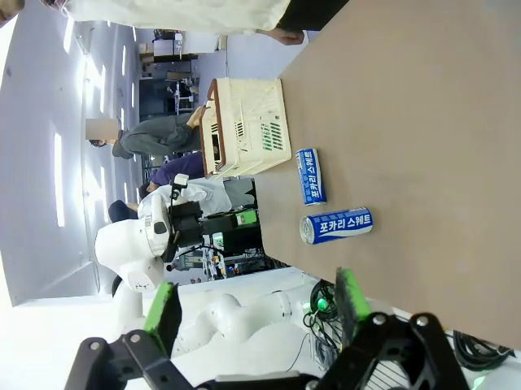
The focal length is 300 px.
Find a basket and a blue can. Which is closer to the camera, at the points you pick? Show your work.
Basket: pixel (245, 137), depth ≈ 78.8 cm
Blue can: pixel (328, 227), depth ≈ 49.8 cm
Comparison: 49.8 < 78.8
Closer: blue can
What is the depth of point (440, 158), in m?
0.353
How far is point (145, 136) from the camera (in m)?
1.852
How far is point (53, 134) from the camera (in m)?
2.684
